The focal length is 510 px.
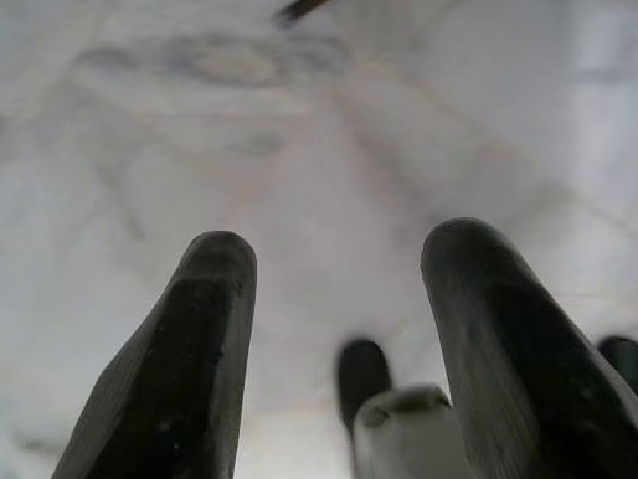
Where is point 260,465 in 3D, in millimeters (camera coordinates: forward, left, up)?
(621, 73, -277)

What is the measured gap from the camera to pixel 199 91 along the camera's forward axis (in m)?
0.68

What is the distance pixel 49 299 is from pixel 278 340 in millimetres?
327

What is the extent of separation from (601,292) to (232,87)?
53.1 centimetres

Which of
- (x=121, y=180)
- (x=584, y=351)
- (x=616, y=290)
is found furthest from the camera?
(x=121, y=180)

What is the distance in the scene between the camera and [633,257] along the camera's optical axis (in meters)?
0.61

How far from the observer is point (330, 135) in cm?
65.1

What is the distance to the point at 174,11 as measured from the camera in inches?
28.41

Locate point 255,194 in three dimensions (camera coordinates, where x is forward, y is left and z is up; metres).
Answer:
(0.651, 0.083, 0.059)

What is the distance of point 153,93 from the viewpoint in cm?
70.1

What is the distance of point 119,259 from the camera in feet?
2.19

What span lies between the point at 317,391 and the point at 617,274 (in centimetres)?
38.8

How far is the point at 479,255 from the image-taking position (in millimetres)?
88

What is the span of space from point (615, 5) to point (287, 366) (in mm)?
702

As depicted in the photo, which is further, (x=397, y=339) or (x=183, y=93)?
(x=183, y=93)

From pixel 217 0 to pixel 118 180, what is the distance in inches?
11.47

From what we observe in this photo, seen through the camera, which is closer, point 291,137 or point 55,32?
point 291,137

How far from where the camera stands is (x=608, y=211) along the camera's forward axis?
0.62 meters

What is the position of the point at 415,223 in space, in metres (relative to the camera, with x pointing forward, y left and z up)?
(0.640, -0.120, 0.020)

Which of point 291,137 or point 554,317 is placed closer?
point 554,317

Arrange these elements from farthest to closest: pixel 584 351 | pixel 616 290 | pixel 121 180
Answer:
pixel 121 180, pixel 616 290, pixel 584 351

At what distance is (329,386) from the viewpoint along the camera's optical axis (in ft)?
2.05

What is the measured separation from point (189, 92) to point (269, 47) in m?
0.13
